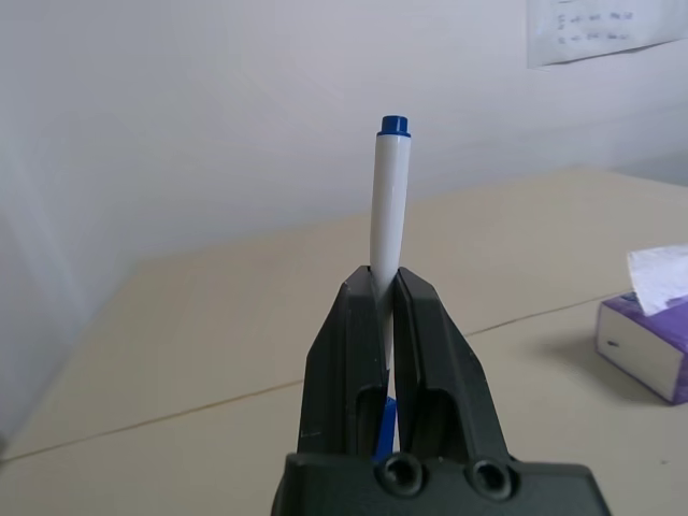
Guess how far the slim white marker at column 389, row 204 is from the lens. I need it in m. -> 0.120 m.
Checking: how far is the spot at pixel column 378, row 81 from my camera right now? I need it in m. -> 1.032 m.
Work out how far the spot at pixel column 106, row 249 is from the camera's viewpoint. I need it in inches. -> 39.0 in.
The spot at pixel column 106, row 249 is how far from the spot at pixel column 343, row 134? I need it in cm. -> 62.8 cm.
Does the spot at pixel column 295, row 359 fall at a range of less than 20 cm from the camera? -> No.
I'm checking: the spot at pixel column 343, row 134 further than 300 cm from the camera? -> No.
